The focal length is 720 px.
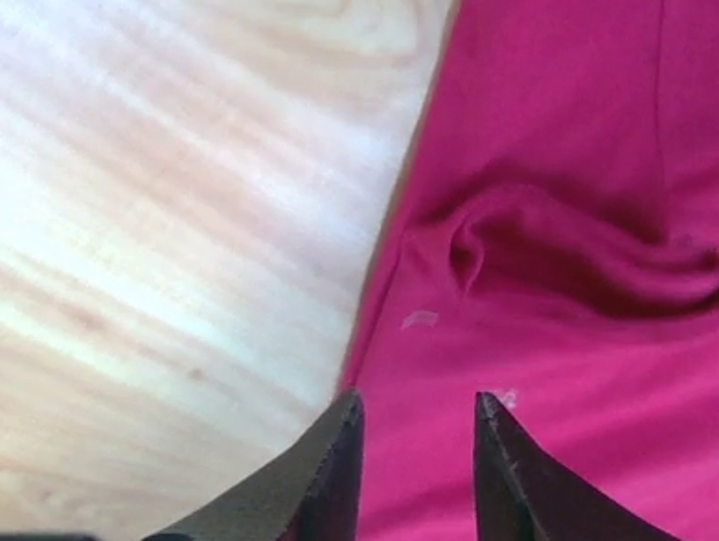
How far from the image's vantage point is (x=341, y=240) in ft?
0.72

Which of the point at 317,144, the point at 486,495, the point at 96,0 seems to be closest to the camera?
the point at 486,495

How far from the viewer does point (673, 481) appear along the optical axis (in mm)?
272

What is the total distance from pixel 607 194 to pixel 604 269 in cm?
2.5

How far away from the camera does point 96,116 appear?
0.630ft

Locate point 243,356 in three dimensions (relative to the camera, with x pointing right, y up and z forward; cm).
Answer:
(-3.8, -2.9, 24.0)

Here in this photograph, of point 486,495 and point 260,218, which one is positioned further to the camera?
point 260,218

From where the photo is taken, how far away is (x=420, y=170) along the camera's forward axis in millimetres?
205

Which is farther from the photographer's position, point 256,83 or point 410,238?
point 410,238

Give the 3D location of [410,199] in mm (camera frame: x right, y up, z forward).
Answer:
(15, 20, 210)

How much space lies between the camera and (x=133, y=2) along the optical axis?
0.18 metres

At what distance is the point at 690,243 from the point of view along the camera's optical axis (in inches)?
8.47

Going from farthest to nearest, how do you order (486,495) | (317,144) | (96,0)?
(317,144)
(96,0)
(486,495)

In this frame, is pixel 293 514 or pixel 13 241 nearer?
pixel 293 514

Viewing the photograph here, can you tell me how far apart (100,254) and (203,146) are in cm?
4.7

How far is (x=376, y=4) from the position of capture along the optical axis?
18.2 centimetres

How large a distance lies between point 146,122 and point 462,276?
9.9 centimetres

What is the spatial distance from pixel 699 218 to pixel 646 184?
0.069 feet

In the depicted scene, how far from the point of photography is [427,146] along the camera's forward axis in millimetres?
201

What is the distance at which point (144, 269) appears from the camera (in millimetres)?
219

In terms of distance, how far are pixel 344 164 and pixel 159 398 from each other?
0.11 meters

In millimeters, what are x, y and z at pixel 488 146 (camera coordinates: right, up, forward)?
(36, 34, 200)

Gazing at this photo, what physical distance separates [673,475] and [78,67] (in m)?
0.25
